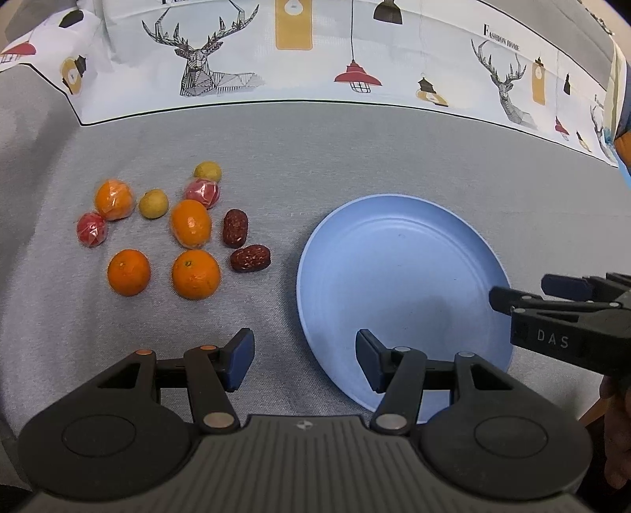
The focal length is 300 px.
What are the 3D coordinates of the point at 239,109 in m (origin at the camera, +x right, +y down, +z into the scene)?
(-0.089, -0.203, 0.345)

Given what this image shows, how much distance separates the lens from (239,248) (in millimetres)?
247

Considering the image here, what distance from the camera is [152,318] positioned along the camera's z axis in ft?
0.673

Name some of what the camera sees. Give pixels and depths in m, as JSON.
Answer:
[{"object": "blue plate", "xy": [398, 253], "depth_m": 0.258}, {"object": "grey cloth", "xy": [355, 158], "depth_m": 0.320}]

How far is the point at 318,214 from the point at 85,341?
24.0 centimetres

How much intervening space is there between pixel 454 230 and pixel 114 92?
50.7cm

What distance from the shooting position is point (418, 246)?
0.263 metres

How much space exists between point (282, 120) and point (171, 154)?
14.5 centimetres

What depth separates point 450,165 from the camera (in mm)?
339

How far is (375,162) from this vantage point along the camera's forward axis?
12.61 inches

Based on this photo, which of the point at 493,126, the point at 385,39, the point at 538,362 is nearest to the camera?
the point at 538,362

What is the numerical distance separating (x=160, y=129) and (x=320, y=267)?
272 millimetres

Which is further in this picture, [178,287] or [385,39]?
[385,39]

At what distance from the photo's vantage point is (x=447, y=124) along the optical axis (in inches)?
15.44

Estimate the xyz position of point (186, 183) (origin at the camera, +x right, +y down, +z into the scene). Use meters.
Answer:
(-0.123, -0.081, 0.273)

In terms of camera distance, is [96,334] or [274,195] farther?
[274,195]

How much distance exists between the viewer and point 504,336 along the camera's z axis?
21.9 cm

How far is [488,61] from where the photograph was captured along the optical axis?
1.398 ft
